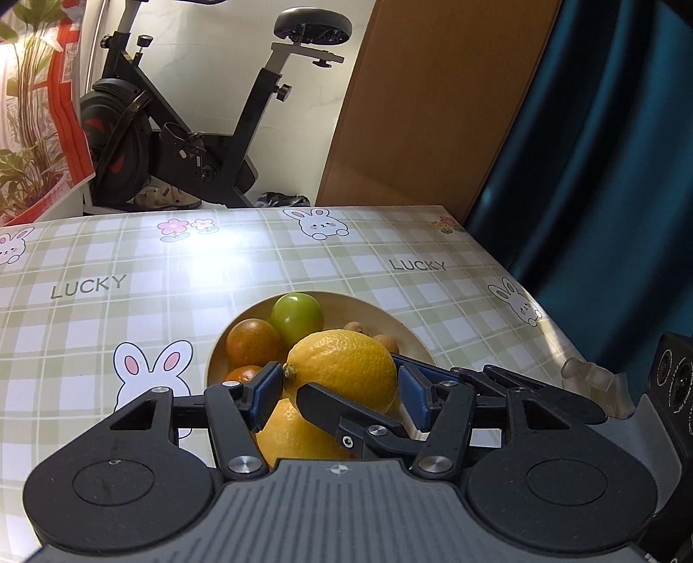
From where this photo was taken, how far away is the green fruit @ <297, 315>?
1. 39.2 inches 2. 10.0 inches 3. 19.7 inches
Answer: 2
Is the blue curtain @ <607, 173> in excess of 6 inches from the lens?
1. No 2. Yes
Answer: 2
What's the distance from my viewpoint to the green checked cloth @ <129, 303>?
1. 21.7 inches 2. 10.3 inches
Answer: 2
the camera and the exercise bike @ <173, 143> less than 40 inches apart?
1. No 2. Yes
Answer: 2
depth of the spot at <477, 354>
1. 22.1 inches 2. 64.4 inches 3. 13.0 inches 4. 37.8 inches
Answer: 3
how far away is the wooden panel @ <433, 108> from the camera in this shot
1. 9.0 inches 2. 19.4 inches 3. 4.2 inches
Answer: 2
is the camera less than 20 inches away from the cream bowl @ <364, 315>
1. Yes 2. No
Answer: 1
